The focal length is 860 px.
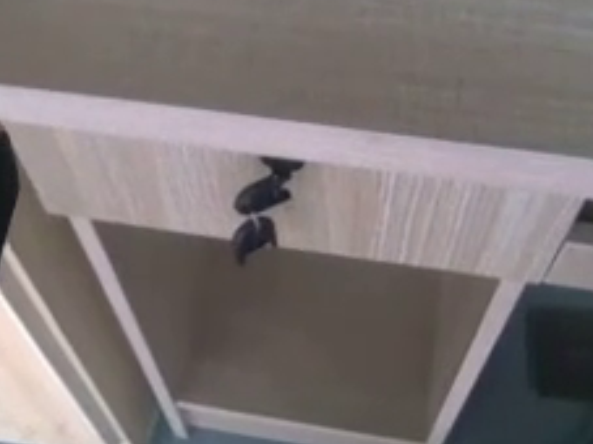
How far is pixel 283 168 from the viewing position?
396 millimetres

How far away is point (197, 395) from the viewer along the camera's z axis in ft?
2.936

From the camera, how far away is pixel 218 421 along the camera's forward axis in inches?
37.08

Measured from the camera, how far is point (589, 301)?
3.513 feet

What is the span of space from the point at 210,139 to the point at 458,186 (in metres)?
0.120

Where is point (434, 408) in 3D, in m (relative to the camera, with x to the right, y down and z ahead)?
(0.125, 0.173, 0.800)

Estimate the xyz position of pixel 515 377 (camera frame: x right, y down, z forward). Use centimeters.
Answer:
(25.5, 18.3, 102.1)

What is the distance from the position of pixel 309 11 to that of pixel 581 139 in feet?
0.427

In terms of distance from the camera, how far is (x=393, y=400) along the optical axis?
896 mm

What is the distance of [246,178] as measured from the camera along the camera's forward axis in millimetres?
422

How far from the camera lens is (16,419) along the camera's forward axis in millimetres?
804

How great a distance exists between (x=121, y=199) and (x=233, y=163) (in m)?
0.087

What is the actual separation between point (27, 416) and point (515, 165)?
1.934 feet

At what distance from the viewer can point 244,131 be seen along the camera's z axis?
36.3 centimetres

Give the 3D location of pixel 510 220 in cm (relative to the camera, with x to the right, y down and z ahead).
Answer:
(10.4, 0.0, 42.5)

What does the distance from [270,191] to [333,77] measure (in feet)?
0.211

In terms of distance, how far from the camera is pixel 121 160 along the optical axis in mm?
429
